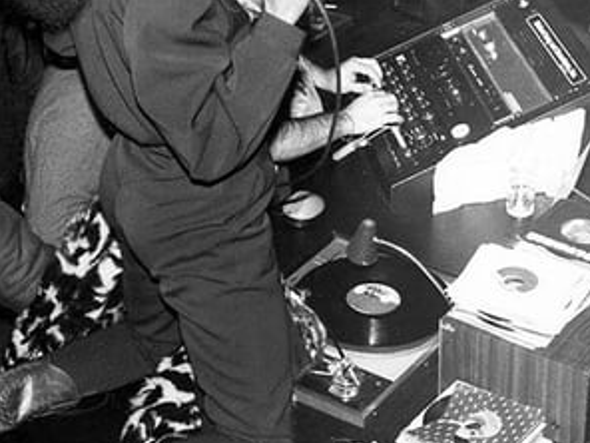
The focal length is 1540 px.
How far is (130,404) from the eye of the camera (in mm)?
3365

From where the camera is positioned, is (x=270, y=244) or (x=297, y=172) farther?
(x=297, y=172)

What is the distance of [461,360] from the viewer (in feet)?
10.4

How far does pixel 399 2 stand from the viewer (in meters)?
4.73

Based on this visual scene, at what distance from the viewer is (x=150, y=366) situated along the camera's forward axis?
3.35 metres

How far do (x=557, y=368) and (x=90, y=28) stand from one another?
112 cm

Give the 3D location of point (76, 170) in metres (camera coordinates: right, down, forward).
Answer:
(-0.48, -0.11, 3.39)

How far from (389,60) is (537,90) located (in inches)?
17.6

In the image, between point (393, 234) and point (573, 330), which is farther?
point (393, 234)

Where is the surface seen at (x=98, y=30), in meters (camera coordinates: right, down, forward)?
(-0.35, -0.34, 2.72)

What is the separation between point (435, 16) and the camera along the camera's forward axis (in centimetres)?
459

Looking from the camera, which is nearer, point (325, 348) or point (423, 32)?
point (325, 348)

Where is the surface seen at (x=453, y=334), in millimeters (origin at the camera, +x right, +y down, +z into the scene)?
(322, 228, 3142)

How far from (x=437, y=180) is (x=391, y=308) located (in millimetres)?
495

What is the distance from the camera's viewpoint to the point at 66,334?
3.46 meters

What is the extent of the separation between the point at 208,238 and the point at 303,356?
1.72 ft

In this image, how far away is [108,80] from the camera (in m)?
2.80

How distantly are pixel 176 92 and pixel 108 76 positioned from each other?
0.78 feet

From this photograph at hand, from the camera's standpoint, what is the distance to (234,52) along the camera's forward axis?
8.73ft

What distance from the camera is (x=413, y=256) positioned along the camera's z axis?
145 inches

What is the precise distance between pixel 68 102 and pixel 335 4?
1882 mm
